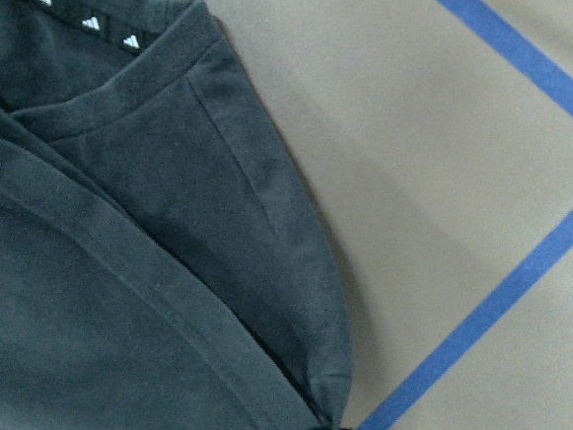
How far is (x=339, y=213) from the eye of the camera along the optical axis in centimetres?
18.6

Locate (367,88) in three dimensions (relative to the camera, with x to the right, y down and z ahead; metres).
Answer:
(0.032, -0.050, 0.177)

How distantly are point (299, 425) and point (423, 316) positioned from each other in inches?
2.59

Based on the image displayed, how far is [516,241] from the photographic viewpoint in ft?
0.587

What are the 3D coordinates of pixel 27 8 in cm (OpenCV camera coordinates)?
(-10.6, -8.5, 18.6)

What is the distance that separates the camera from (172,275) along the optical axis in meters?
0.185

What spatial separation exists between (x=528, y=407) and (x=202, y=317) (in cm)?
13.9

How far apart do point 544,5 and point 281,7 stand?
0.098 m

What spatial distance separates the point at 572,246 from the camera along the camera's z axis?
177 millimetres

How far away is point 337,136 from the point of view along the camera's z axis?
0.182m

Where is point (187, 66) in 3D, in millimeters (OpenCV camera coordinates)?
(-39, -59, 181)

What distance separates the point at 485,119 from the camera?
174mm

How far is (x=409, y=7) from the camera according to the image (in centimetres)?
17.1

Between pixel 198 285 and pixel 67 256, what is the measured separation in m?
0.057

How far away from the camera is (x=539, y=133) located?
172 mm

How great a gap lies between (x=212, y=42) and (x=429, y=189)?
0.339 ft

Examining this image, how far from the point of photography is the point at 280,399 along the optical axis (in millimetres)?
178
